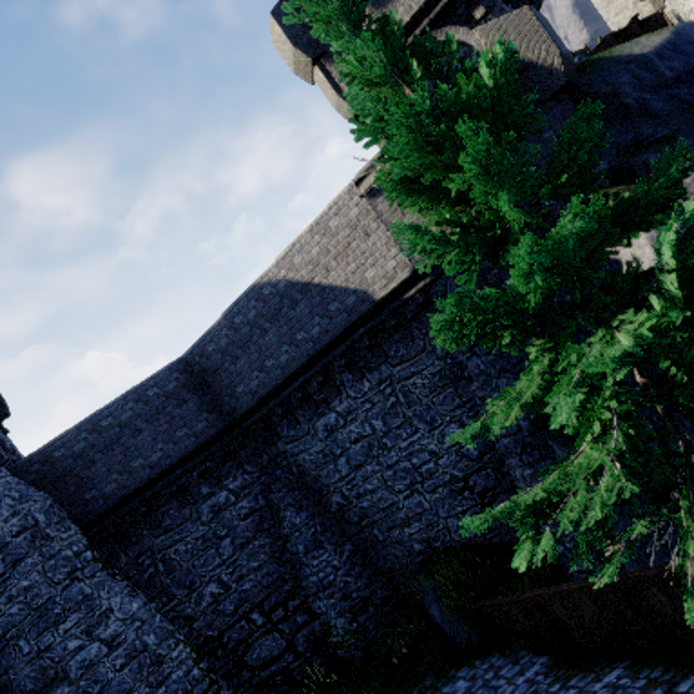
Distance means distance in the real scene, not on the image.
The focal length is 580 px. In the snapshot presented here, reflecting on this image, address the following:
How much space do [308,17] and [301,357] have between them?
919cm

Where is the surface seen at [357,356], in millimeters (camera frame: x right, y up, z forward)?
(395, -269, 15796)

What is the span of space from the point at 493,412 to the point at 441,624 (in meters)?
9.07

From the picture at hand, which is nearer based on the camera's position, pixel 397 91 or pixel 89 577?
pixel 397 91

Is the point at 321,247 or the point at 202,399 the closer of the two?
the point at 321,247

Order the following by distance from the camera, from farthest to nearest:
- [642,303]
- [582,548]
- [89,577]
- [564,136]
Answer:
[89,577]
[564,136]
[642,303]
[582,548]

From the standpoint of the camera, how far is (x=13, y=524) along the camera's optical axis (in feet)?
51.1

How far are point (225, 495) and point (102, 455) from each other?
12.2 ft

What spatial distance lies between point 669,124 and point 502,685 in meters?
11.9

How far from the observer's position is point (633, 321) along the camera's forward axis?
244 inches

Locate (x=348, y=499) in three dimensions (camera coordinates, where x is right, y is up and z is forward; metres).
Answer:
(0.16, -4.64, 17.59)

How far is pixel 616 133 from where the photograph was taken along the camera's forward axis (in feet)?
39.4

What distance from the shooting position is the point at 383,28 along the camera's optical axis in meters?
8.31

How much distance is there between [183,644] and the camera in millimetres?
15910

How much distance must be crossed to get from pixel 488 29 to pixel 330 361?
8.79 meters

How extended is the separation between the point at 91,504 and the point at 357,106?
1484 centimetres

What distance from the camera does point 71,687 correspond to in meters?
14.3

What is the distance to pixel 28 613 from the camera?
585 inches

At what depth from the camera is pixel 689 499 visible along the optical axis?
577 cm

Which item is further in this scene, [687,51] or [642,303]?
[687,51]

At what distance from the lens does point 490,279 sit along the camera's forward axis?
13.1 m

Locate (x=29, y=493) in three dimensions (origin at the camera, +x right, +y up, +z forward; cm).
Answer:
(-807, -386, 1629)

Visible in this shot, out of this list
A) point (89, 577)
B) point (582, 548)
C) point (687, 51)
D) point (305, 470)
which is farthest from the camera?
point (305, 470)
